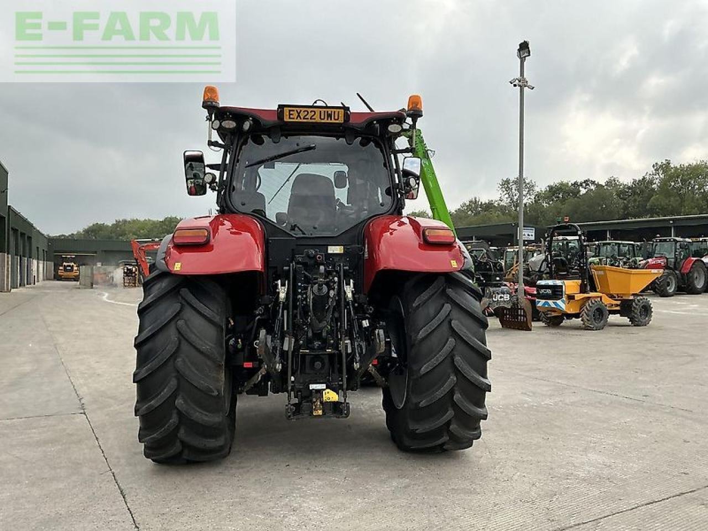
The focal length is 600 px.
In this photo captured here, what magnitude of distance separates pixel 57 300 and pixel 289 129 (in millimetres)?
22881

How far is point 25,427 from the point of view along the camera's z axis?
4949 mm

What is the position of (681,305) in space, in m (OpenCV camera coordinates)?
(10.38, 1.27, 18.95)

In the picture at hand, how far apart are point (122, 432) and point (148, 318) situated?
5.16 feet

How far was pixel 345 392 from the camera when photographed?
3814 millimetres

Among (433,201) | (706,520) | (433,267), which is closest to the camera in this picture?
(706,520)

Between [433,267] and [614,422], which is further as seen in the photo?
[614,422]

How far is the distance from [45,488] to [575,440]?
365 centimetres

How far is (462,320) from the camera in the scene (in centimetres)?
389

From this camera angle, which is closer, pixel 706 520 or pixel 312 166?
pixel 706 520

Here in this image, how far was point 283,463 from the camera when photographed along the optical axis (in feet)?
12.8

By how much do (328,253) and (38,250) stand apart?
190 feet

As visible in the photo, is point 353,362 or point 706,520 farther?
point 353,362

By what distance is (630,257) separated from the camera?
2720 centimetres

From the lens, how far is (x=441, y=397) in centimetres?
378

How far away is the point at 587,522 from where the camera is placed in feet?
10.0

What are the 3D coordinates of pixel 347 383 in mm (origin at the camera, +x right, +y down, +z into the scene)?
(-45, 768, 3902)

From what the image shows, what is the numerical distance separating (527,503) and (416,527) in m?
0.72

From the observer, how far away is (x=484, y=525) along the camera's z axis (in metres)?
3.01

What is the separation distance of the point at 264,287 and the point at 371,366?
0.93 m

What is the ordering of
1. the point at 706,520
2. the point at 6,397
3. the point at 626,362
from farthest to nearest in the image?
the point at 626,362, the point at 6,397, the point at 706,520

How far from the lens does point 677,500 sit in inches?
132

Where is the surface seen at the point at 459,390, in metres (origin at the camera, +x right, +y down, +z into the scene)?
(0.67, 0.80, 3.81)
